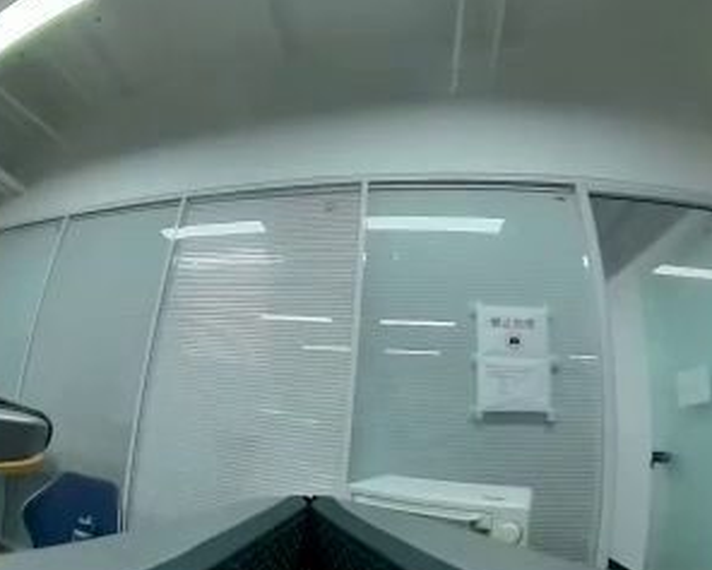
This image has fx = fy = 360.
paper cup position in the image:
not in view
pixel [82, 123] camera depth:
2.6 m
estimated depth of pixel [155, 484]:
1.4 m
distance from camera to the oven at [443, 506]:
0.7 m
